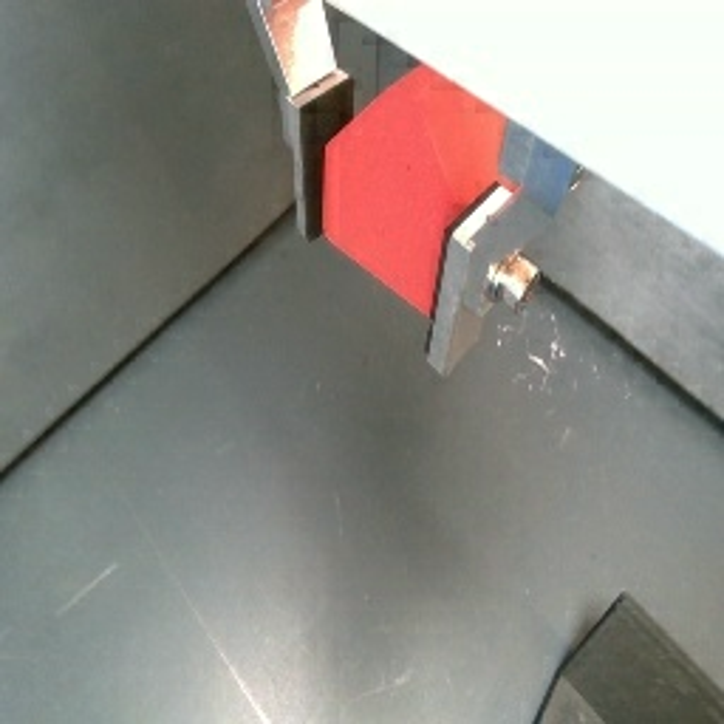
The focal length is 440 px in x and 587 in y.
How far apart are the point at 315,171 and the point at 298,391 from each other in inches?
4.89

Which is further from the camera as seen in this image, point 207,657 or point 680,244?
point 680,244

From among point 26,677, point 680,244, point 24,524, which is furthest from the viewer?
point 680,244

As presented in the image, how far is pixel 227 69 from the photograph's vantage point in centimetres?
26.8

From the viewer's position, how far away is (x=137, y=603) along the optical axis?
21.1 cm

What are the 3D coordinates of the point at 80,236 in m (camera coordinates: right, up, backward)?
(-0.146, 0.052, -0.235)

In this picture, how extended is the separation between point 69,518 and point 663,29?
0.877 feet

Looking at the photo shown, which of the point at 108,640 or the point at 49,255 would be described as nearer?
the point at 108,640

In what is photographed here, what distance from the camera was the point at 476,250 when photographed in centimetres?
10.5

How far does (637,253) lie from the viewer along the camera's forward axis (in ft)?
0.86

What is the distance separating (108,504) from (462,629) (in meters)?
0.18

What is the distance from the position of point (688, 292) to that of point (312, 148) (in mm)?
232

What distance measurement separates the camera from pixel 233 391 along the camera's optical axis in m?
0.26

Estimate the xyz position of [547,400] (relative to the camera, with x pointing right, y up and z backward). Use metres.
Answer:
(0.115, -0.016, -0.262)

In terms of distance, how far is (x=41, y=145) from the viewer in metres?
0.22

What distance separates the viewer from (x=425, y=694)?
20.0cm

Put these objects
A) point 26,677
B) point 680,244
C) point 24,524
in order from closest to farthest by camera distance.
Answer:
point 26,677
point 24,524
point 680,244

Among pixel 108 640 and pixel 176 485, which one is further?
pixel 176 485

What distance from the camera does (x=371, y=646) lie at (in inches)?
8.15

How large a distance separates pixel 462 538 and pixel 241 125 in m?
0.23

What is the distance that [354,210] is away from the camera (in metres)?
0.14

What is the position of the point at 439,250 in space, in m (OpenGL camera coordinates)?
(0.025, 0.025, -0.128)

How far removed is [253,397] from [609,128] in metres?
0.22
